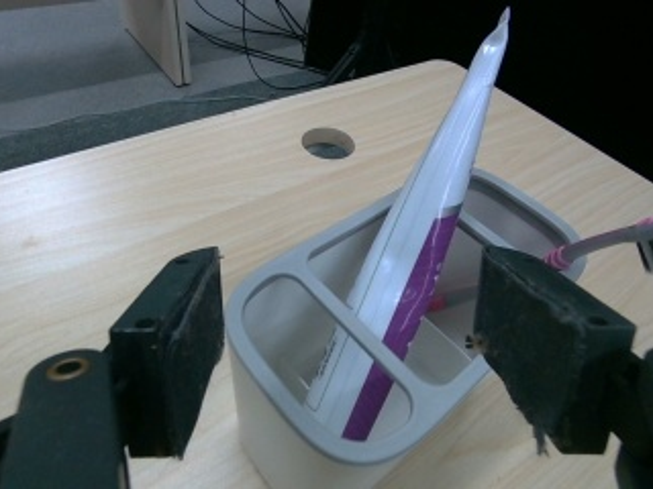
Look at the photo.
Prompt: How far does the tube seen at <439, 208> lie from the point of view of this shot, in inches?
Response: Its depth is about 6.7 inches.

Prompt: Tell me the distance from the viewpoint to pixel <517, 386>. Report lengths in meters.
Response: Its depth is about 0.086 meters.

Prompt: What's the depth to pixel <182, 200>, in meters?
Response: About 0.336 meters from the camera.

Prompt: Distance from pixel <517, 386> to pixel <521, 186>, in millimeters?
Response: Approximately 353 millimeters.

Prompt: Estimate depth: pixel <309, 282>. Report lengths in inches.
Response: Roughly 6.2 inches from the viewpoint.

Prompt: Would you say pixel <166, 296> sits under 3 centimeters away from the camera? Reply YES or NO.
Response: NO

